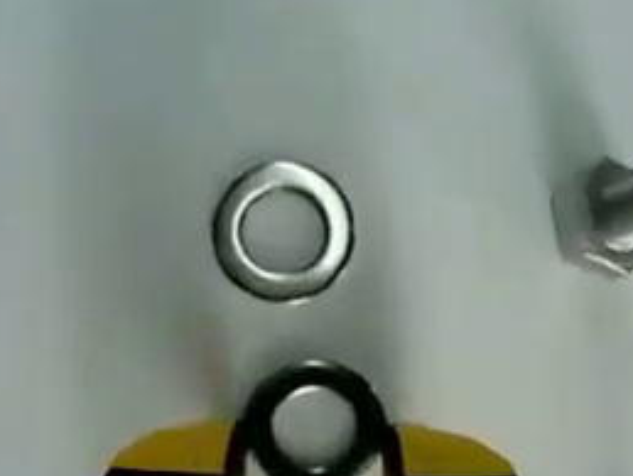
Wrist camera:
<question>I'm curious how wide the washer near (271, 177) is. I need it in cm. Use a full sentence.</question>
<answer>From the image, the width of the washer near (271, 177) is estimated at 3.5 centimeters.</answer>
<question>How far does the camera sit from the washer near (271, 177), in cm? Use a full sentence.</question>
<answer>From where the picture was taken, the washer near (271, 177) is about 13.6 centimeters away.</answer>
